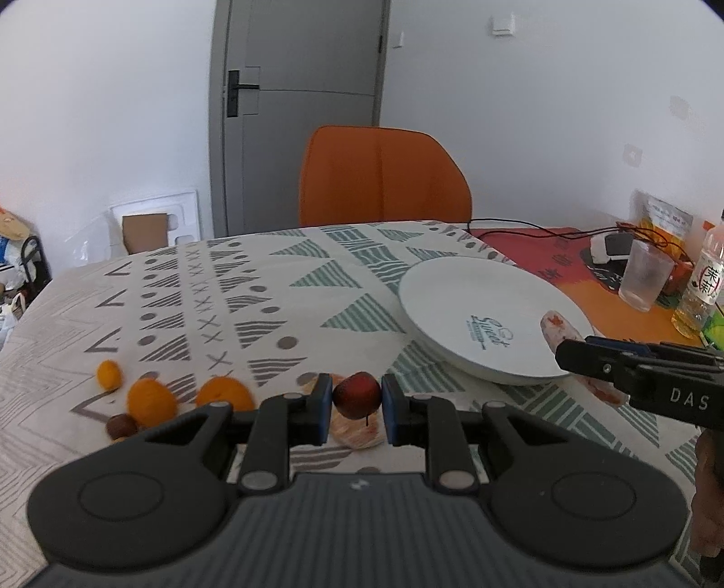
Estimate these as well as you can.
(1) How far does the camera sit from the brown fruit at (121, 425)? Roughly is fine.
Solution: 17 centimetres
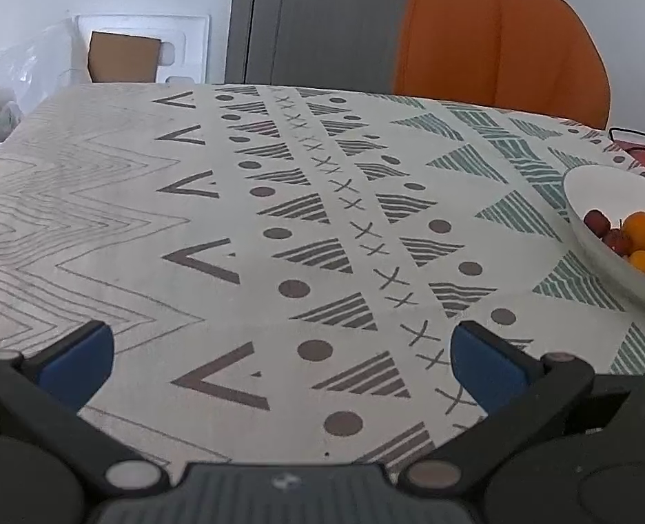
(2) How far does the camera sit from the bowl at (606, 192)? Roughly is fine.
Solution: 43 centimetres
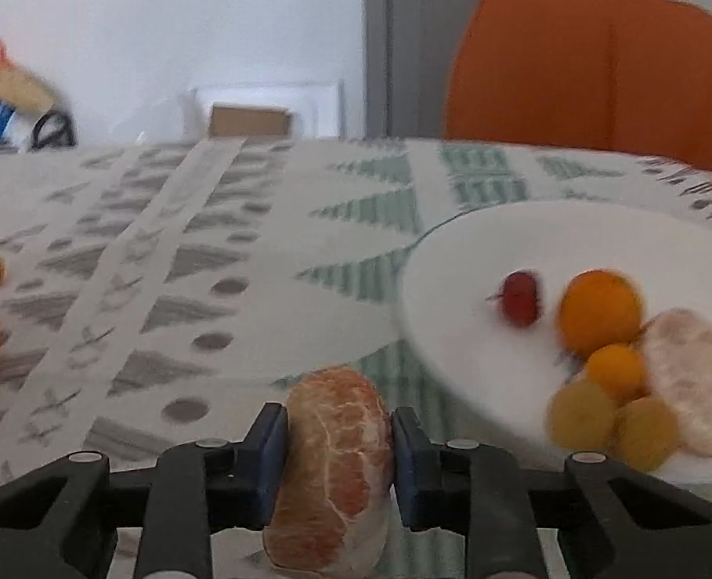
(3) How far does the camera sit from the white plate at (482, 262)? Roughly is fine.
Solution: 29 centimetres
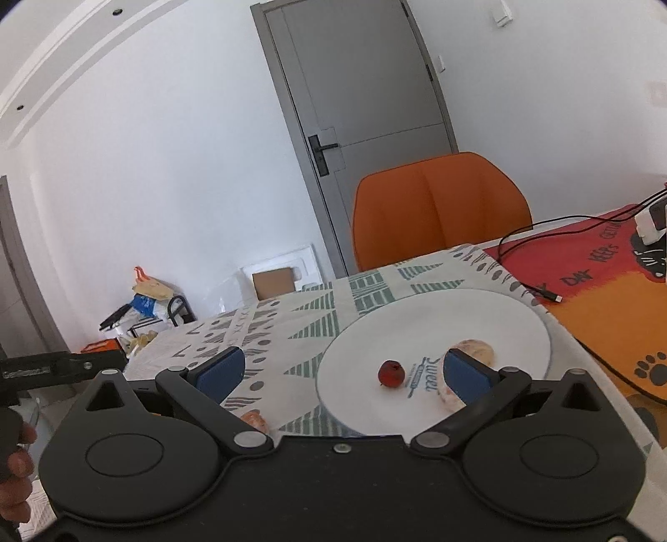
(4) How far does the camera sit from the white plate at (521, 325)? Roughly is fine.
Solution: 25 centimetres
